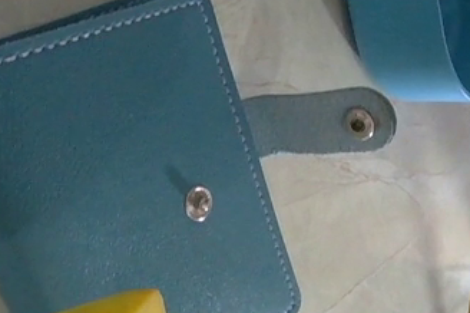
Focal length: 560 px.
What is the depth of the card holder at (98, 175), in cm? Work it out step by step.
Physical span ≈ 8.0 cm
Edge pixels: (4, 299), (227, 54)
Span in the image = sqrt((227 - 4)^2 + (299 - 54)^2) = 331 px
Depth = focal length * physical span / span in the image = 560 * 8.0 / 331 = 13.5 cm
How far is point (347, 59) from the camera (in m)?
0.235
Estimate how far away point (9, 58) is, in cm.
11.3
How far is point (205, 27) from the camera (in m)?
0.153
